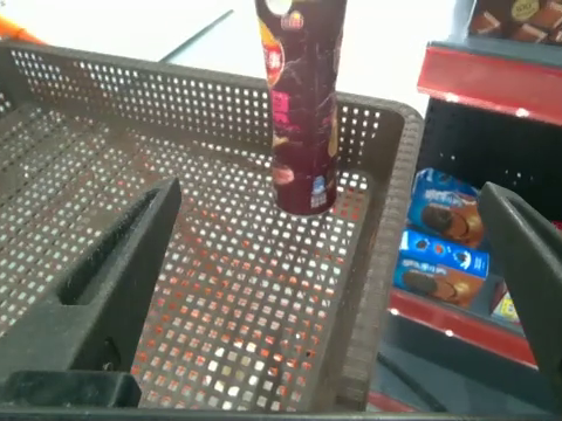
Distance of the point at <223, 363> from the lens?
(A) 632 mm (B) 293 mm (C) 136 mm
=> B
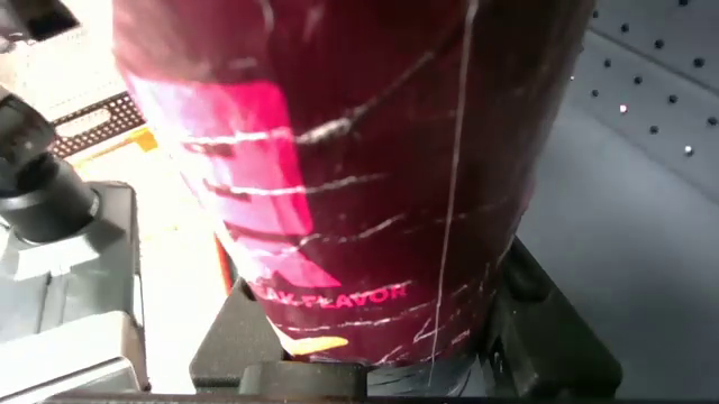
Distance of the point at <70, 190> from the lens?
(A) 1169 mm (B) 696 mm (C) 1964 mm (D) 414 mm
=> D
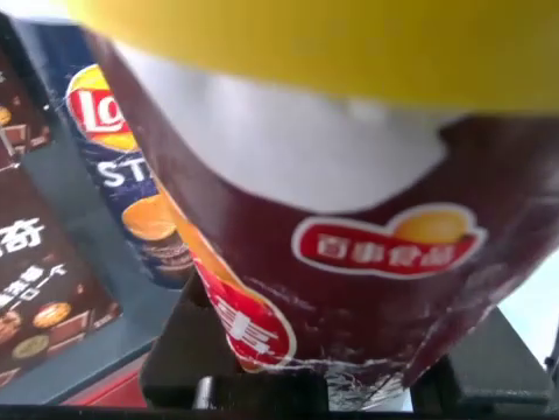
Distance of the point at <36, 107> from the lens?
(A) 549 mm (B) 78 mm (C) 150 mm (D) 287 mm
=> D
